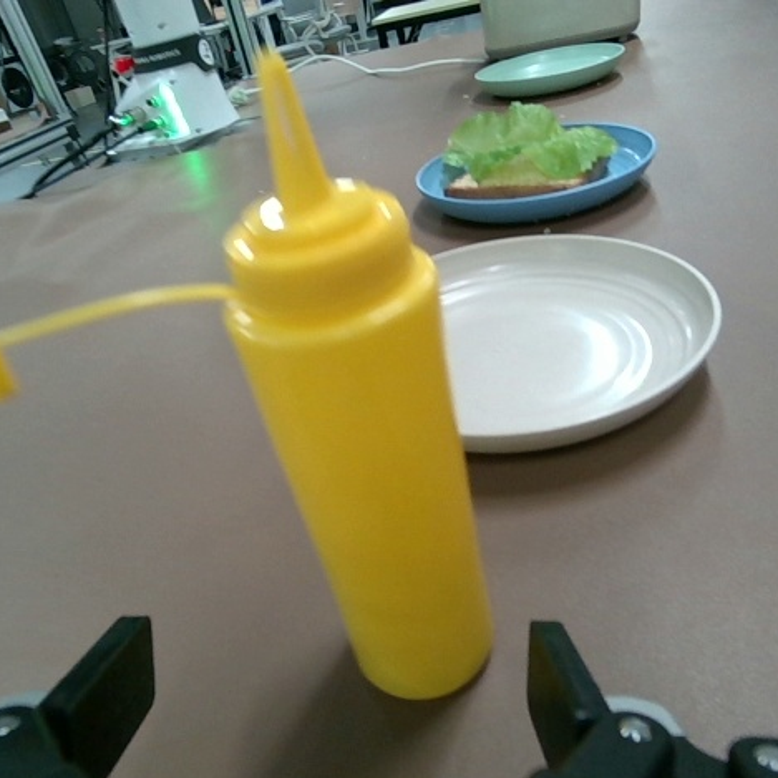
Operator: Q: fingertip offset to the yellow squeeze bottle at [330, 316] in gripper frame, in mm? Count right and down and forward as positive.
Robot: (-1, -80, -24)
